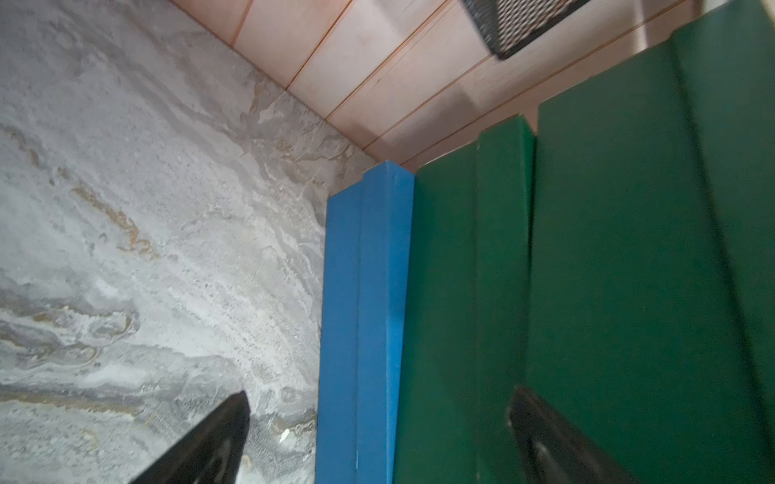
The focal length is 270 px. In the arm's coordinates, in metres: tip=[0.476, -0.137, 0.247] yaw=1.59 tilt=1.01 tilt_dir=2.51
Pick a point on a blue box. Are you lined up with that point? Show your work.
Blue box: at (360, 313)
Going straight down, the gripper lands at: (212, 355)
Error right in the image ≈ 0.110 m
Error up in the image ≈ 0.036 m
Image right, in the arm's axes = (cos(yaw), sin(yaw)) = (cos(1.59), sin(1.59)) = (-0.019, 1.000)
Image up, in the arm's axes = (-sin(yaw), cos(yaw)) = (-1.000, -0.019)
Move = error right · image right + error up · image up = 0.110 · (-0.019, 1.000) + 0.036 · (-1.000, -0.019) = (-0.038, 0.109) m
Target = tip + move = (0.476, -0.137) + (-0.038, 0.109) = (0.438, -0.028) m
Distance to move = √((-0.038)² + 0.109²) = 0.115 m
Lined up (within 0.02 m)? 0.115 ≥ 0.02, so no
